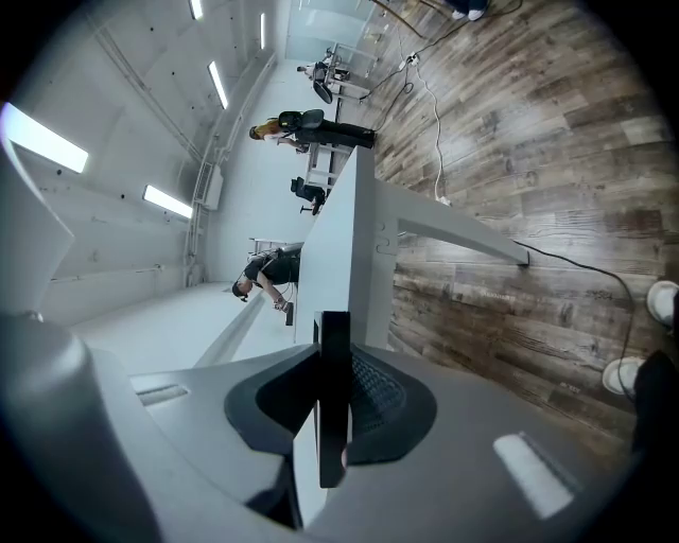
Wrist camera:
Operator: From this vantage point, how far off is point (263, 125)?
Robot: It's 1423 mm away.
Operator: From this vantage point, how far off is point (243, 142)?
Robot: It's 3247 mm away.
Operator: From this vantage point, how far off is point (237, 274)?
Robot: It's 3468 mm away.
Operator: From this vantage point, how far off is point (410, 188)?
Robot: It's 1068 mm away.
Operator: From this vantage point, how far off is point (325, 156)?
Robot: It's 3738 mm away.
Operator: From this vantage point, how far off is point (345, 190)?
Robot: It's 192 mm away.
